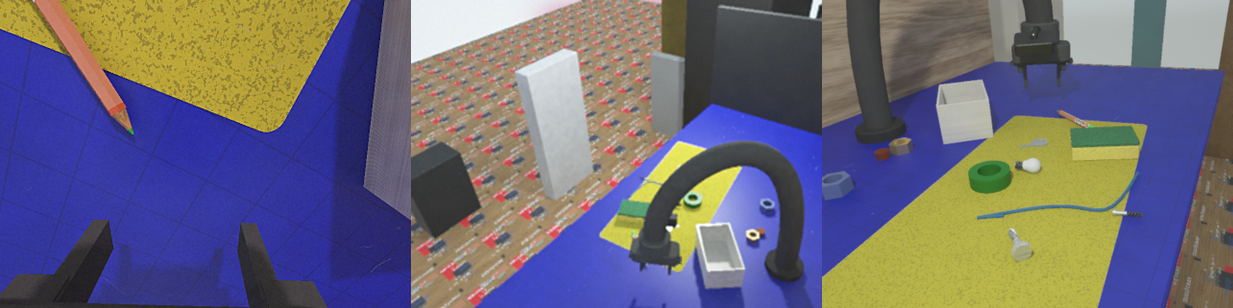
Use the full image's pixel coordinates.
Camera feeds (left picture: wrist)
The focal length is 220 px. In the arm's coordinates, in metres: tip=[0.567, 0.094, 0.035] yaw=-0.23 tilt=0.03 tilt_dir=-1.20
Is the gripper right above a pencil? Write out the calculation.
Pencil: pixel (84, 60)
Going straight down, the gripper lands at: (180, 186)
Error right in the picture ≈ -0.045 m
Error up in the picture ≈ 0.076 m
Picture right, in the arm's axes = (cos(yaw), sin(yaw)) = (cos(-0.23), sin(-0.23)) = (0.974, -0.228)
Picture up, in the arm's axes = (-sin(yaw), cos(yaw)) = (0.228, 0.974)
Move = error right * picture right + error up * picture up = -0.045 * (0.974, -0.228) + 0.076 * (0.228, 0.974) = (-0.027, 0.084) m
Goal = tip + move = (0.567, 0.094) + (-0.027, 0.084) = (0.540, 0.178) m
Length of the move = sqrt((-0.027)^2 + 0.084^2) = 0.088 m
Lined up (within 0.02 m)? 0.088 >= 0.02, so no
